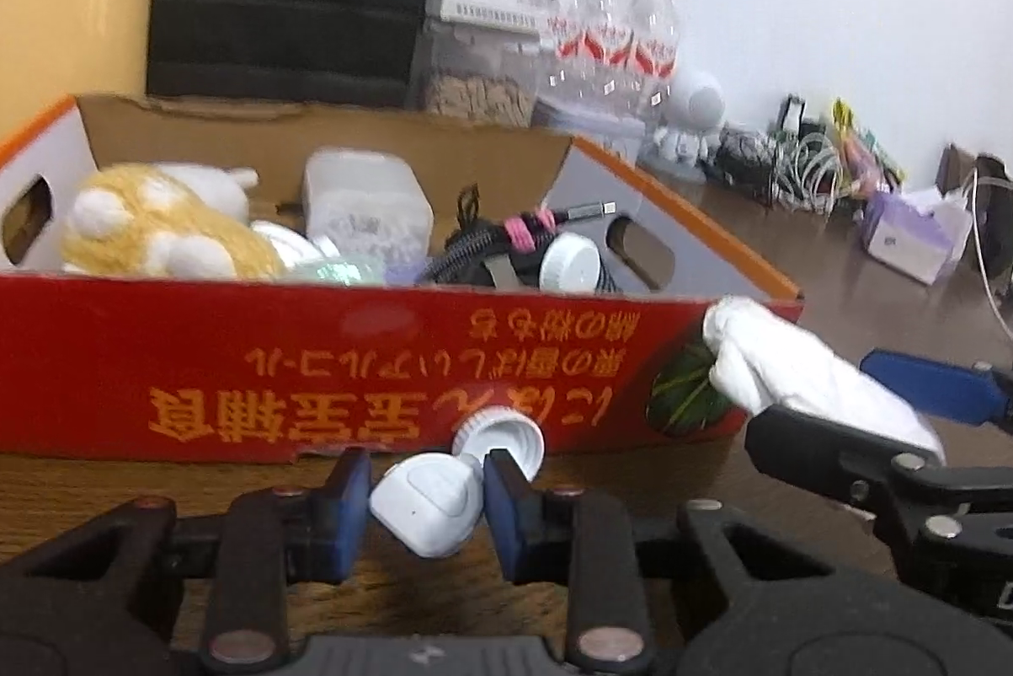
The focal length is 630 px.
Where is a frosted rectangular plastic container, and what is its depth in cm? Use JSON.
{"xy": [366, 205], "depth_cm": 31.7}
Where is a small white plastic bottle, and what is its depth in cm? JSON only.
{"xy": [427, 504], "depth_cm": 14.1}
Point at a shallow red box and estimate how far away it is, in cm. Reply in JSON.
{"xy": [231, 369], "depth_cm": 17.1}
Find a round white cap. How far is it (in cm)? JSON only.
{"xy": [573, 264], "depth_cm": 23.7}
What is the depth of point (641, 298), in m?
0.193
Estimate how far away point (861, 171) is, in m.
0.730
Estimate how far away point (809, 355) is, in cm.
15.3
